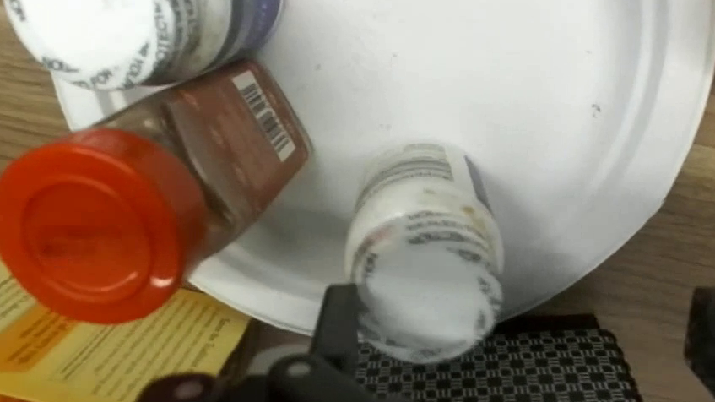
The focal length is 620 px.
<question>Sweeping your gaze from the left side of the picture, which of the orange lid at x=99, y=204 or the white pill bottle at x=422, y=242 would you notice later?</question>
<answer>the white pill bottle</answer>
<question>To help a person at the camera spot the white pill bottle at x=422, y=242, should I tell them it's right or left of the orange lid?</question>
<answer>right</answer>
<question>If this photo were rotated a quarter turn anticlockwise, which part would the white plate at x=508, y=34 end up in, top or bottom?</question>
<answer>top</answer>
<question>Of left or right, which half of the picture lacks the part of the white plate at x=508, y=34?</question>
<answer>left</answer>
